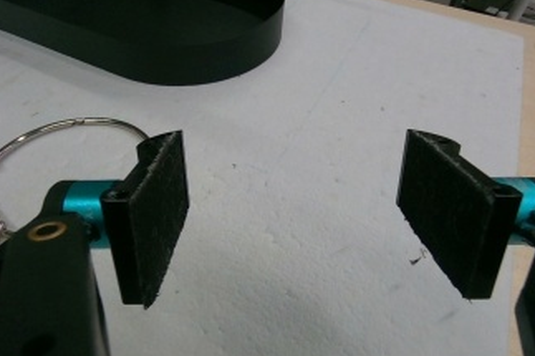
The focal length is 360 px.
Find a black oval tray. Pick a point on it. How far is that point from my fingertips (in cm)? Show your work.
Where the fingertips would meet: pixel (293, 196), depth: about 11.2 cm
Black oval tray: pixel (186, 30), depth: about 29.1 cm
Forward = object depth - fingertip depth = 29.1 - 11.2 = 17.9 cm
Right of the fingertips: about -7.2 cm
Down from the fingertips: about -12.4 cm
Straight-line distance = sqrt(forward^2 + right^2 + down^2) = sqrt(17.9^2 + (-7.2)^2 + (-12.4)^2) = 22.9 cm
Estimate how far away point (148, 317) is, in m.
0.140
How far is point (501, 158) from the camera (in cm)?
20.7
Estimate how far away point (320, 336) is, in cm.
13.8
